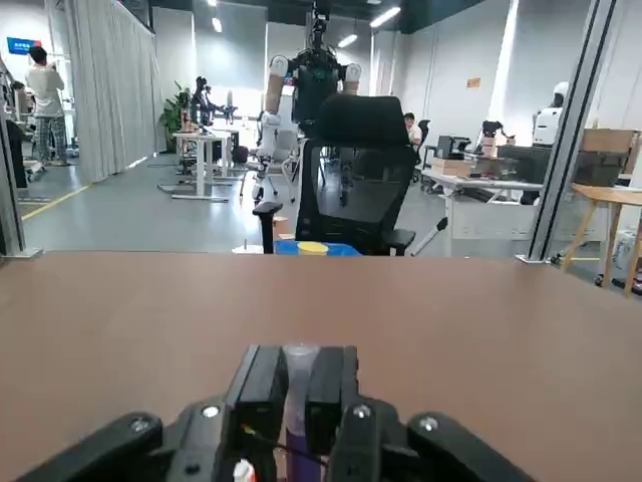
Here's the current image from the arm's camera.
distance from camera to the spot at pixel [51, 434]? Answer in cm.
about 35.9 centimetres
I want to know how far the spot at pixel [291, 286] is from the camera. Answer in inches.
about 27.9 inches
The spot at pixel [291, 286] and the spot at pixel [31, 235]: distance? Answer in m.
about 3.403 metres
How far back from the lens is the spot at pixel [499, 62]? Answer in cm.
about 545.4 centimetres
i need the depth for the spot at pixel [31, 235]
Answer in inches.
about 124.6 inches
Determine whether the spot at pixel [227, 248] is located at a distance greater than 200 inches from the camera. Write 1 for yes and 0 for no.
0
